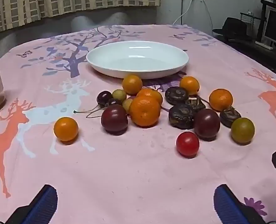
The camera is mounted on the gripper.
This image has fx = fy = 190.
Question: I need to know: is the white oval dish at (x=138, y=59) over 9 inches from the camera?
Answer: Yep

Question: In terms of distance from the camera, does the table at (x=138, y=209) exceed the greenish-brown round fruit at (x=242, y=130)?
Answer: Nope

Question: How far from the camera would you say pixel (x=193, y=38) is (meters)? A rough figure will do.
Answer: 0.73 meters

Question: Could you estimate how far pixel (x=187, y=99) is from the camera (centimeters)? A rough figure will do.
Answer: 34 centimeters

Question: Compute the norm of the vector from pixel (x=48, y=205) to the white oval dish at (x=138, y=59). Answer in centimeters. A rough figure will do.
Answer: 47 centimeters

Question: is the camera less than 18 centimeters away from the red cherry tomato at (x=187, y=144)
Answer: Nope

